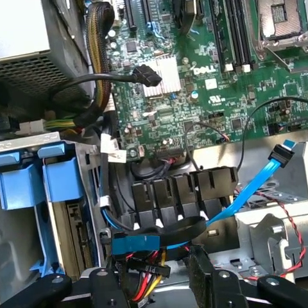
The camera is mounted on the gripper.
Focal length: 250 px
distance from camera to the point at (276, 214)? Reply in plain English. The estimated depth of the point at (276, 214) from the camera is 9.4 in.
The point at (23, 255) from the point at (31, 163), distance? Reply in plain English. A straight line from the point at (23, 255) to the point at (31, 163) would be 3.4 in long.
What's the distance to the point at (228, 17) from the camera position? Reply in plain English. From where the picture was taken, the point at (228, 17) is about 12.0 in away.
